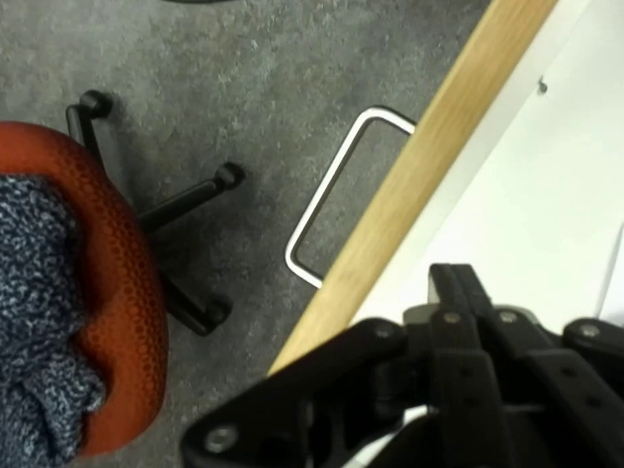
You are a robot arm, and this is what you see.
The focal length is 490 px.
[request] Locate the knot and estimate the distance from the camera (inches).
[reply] I'd need a view that shows the knot, and this one doesn't.
